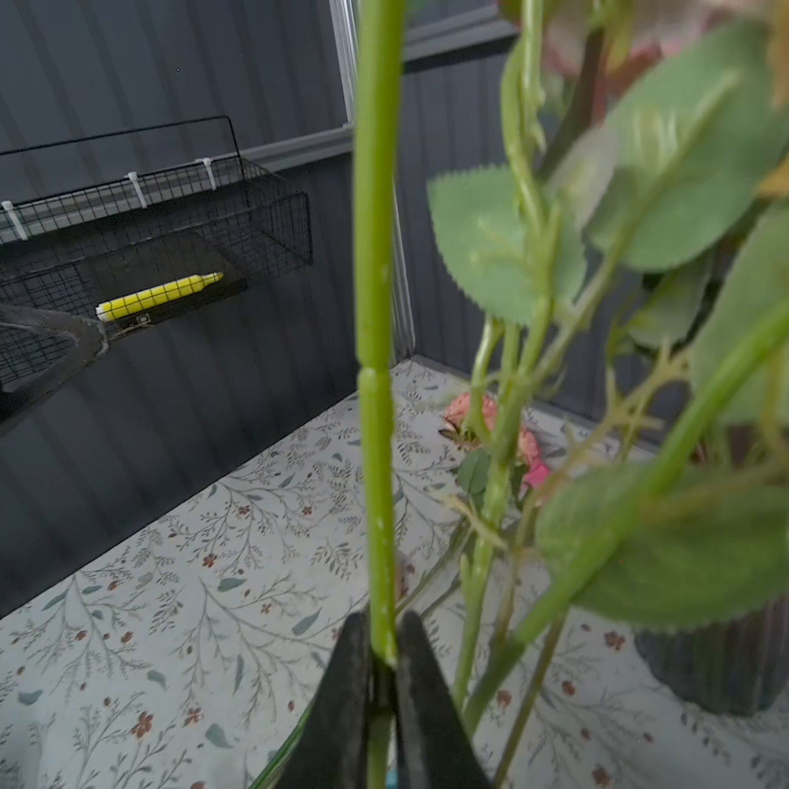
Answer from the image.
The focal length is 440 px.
- distance from fingertips to the purple vase: 32.9 centimetres
